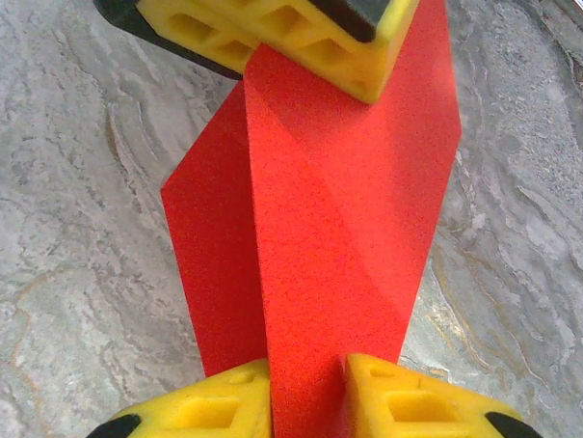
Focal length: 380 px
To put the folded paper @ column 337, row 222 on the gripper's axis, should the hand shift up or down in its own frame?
up
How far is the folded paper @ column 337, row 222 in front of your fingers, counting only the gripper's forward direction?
17 millimetres
